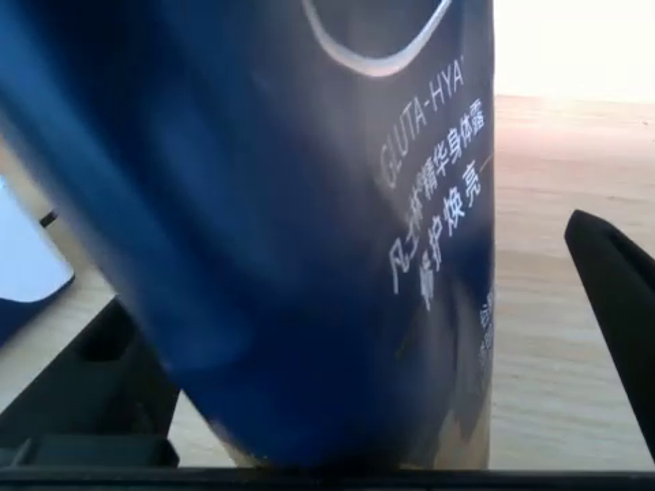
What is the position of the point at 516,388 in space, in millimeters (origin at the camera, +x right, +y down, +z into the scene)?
(76, 58, 174)

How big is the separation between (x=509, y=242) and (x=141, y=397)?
0.667 feet

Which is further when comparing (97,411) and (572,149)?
(572,149)

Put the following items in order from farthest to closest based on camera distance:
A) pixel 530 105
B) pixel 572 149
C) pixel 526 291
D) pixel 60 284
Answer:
pixel 530 105 > pixel 572 149 > pixel 60 284 > pixel 526 291

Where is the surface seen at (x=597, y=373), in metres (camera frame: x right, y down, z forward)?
(0.110, 0.052, 0.173)

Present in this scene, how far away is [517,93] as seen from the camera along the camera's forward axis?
1.150ft

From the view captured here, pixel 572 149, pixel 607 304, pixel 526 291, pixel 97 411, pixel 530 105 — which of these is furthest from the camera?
pixel 530 105

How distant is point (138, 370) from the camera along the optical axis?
81 mm

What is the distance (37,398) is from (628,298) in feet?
0.360

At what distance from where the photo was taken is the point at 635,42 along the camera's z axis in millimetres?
298

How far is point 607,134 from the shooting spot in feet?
0.974

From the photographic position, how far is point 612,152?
282 millimetres

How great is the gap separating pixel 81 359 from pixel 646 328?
0.344ft

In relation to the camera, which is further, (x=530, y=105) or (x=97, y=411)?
(x=530, y=105)

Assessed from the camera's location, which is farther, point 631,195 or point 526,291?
point 631,195

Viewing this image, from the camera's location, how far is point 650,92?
316 millimetres

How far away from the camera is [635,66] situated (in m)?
0.308

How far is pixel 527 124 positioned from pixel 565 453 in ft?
0.792

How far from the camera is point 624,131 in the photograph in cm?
29.7

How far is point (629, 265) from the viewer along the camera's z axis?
0.092 meters

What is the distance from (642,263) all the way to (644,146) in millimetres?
249

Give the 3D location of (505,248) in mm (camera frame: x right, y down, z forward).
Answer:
(95, 2, 231)

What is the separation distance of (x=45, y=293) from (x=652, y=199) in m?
0.334
